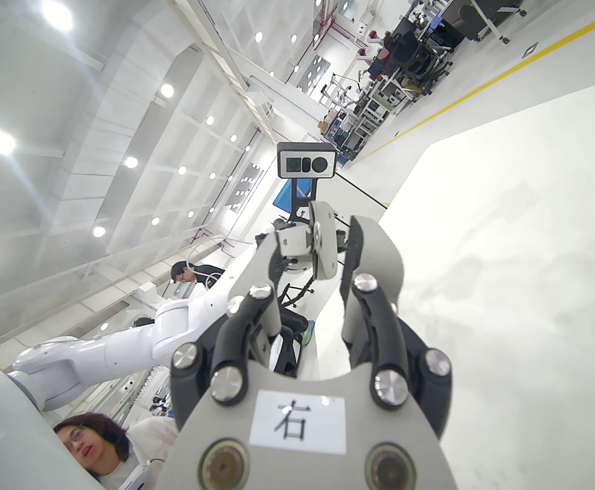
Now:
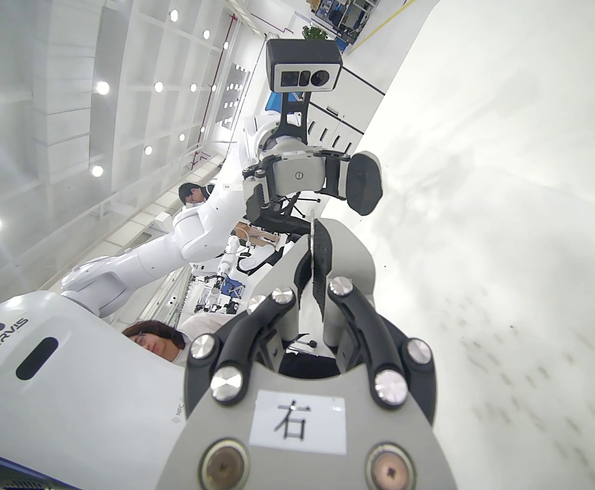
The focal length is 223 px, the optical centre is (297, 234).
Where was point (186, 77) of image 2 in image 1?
[208, 167]
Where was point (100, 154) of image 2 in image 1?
[108, 217]
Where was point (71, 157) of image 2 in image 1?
[79, 214]
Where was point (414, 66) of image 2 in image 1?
[415, 193]
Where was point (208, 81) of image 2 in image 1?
[226, 172]
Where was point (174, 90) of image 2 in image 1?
[194, 175]
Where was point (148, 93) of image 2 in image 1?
[171, 174]
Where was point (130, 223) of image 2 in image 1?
[112, 288]
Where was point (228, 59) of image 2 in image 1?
[247, 158]
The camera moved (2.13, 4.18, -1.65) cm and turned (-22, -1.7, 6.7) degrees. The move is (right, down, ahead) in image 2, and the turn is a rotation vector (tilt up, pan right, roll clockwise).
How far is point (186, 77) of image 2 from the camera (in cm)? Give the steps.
In image 1: (208, 167)
Lens distortion: too large to triangulate
Depth by eye ~ 445.0 cm
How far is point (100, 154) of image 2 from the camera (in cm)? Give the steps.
In image 1: (108, 217)
Lens distortion: too large to triangulate
Depth by eye ~ 329.4 cm
